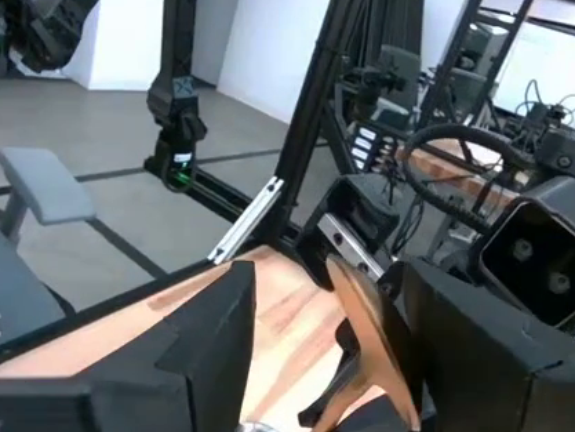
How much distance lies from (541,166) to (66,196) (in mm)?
709

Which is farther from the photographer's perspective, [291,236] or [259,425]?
[291,236]

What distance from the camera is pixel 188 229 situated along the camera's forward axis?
2.330 m

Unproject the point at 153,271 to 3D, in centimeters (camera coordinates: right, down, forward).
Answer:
(-56.7, 23.3, 192.9)

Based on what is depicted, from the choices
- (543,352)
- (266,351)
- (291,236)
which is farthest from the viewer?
(291,236)

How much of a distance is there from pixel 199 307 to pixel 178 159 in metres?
0.725

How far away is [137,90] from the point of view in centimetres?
430.4

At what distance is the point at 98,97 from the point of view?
3.883 metres

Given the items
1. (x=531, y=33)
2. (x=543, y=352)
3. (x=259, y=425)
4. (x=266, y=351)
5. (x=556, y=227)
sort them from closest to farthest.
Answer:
(x=543, y=352), (x=556, y=227), (x=259, y=425), (x=266, y=351), (x=531, y=33)

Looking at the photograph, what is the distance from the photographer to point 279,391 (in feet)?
1.458

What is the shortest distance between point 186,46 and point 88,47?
3.588 metres

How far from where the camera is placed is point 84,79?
3888 mm

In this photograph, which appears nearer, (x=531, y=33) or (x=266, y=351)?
(x=266, y=351)

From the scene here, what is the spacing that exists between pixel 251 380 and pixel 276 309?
12.4 centimetres

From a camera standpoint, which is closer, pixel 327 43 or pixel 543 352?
pixel 543 352

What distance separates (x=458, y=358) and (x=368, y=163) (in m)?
1.787

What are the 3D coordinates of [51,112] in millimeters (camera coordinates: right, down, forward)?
(-1701, -748, 3253)

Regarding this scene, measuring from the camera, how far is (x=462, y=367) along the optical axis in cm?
8.2

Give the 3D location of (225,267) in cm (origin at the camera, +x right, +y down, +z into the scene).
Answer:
(-8.4, 6.9, 61.4)

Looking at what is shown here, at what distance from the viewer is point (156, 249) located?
2.090m

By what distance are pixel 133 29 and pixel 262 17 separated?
4.710 feet

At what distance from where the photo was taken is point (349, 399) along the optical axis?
0.119 metres

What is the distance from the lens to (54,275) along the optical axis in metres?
1.723
